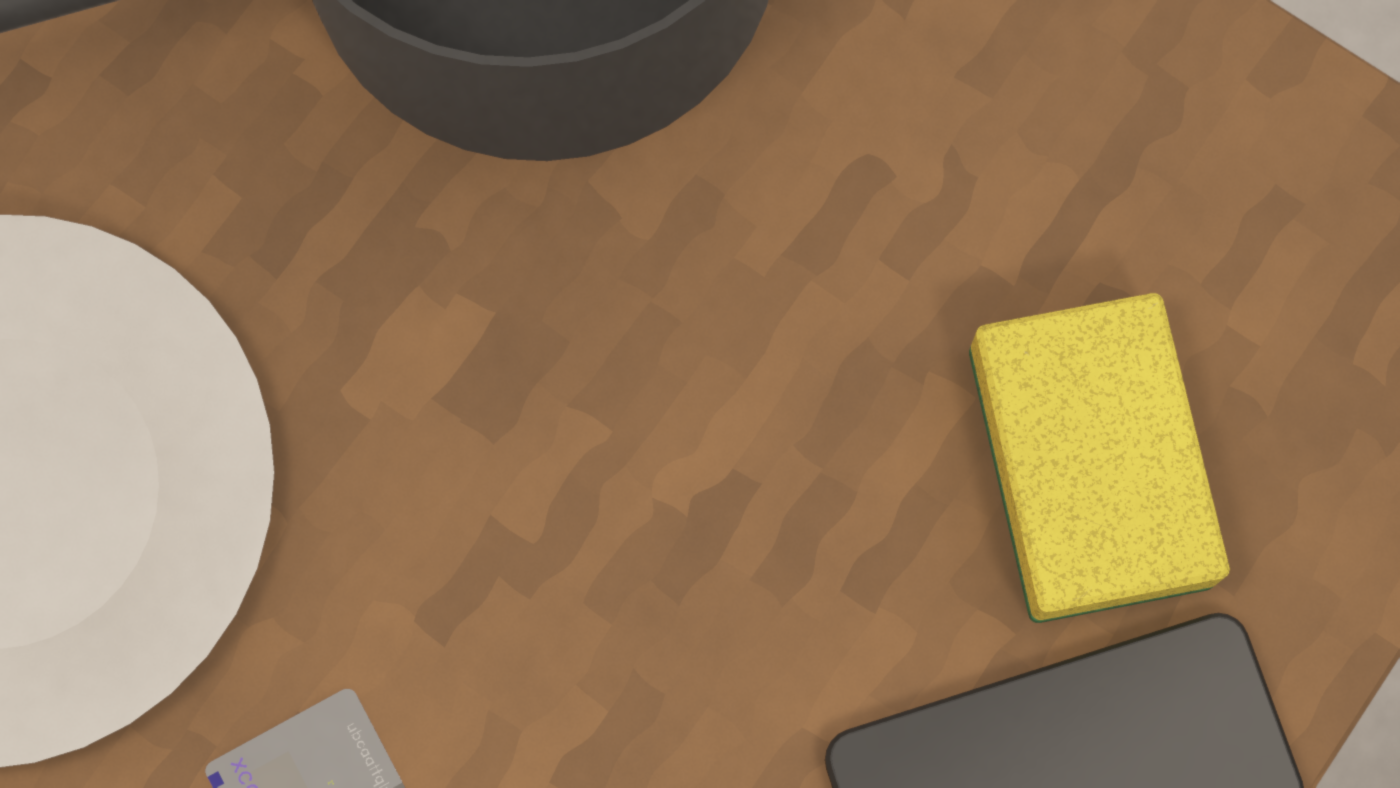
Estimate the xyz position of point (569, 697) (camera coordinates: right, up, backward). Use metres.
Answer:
(-0.042, -0.099, -0.813)

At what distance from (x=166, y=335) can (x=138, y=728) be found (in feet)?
0.424

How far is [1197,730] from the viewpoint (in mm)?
802

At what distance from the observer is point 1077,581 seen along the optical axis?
0.795 meters

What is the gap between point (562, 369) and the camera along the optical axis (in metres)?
0.839

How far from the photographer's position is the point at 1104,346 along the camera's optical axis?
32.01 inches

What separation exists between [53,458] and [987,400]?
308 mm

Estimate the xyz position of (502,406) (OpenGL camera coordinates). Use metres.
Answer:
(-0.066, -0.004, -0.836)

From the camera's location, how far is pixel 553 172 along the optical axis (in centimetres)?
85.6

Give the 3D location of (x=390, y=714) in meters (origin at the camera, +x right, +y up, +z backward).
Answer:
(-0.100, -0.104, -0.811)

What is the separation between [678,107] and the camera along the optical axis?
0.849 m

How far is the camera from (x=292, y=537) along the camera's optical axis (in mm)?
825

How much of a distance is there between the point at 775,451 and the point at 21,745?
0.854ft

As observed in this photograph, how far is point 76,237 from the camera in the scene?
834 mm

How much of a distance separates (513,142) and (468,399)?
8.7 centimetres

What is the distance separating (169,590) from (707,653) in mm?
176

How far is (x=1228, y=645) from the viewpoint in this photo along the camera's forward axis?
2.653 feet

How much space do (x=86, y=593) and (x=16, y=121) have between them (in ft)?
0.551
